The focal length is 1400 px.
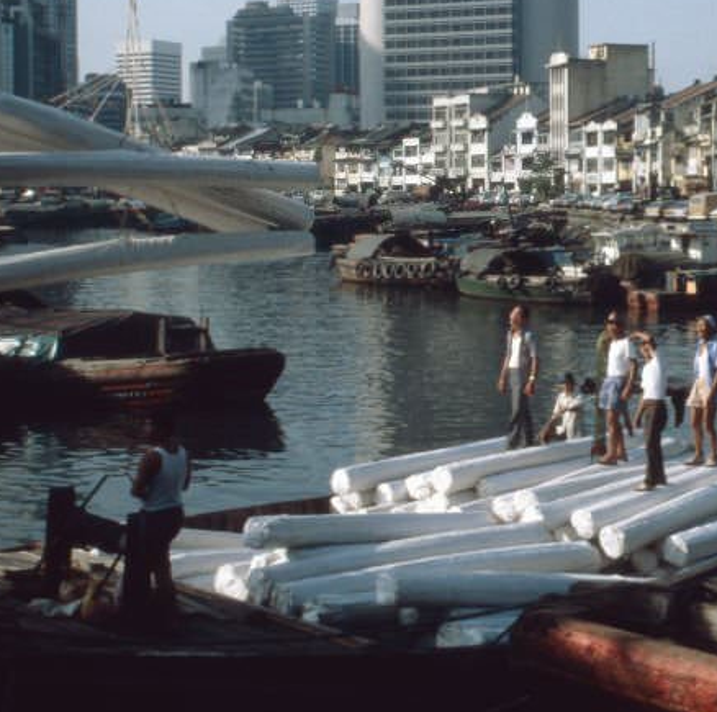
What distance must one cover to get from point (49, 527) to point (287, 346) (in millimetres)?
38476

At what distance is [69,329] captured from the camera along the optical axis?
3683 cm

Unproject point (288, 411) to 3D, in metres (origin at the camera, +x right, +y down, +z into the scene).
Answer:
(-1.82, 1.42, 37.20)

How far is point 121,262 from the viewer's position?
1876cm

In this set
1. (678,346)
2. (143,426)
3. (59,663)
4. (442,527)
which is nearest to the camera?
(59,663)

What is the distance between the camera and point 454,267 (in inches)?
2726

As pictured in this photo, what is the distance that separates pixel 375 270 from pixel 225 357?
3606cm

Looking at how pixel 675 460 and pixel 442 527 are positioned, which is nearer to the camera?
pixel 442 527

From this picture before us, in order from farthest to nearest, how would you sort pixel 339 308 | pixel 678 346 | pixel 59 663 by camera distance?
pixel 339 308 → pixel 678 346 → pixel 59 663

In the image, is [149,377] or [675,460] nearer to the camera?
[675,460]

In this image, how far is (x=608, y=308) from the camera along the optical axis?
60489 mm

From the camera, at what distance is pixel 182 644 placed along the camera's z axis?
11607mm

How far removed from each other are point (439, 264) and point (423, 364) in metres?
24.1

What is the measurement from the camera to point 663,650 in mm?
11470

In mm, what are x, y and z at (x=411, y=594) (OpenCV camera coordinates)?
(484, 2134, 12982)

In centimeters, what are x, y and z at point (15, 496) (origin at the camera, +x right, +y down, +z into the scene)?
(-654, 264, 2732)

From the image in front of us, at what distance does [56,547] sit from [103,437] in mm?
19580

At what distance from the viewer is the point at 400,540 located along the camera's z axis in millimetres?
14787

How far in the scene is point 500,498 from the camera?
1550 centimetres

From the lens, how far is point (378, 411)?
3741 cm

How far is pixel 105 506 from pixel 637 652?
16273 mm

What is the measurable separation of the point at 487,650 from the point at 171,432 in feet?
10.9

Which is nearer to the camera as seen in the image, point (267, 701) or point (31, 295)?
point (267, 701)
